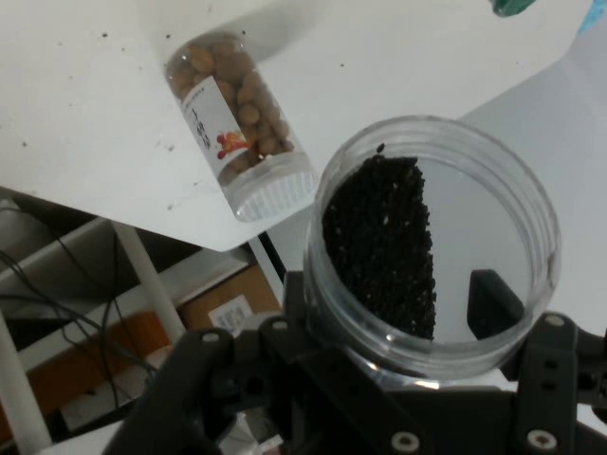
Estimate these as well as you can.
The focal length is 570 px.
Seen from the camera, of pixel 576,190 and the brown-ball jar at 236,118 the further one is pixel 576,190.
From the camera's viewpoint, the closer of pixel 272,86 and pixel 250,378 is pixel 250,378.
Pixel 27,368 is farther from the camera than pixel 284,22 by 0.856 meters.
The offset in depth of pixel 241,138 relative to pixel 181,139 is -0.136 meters.
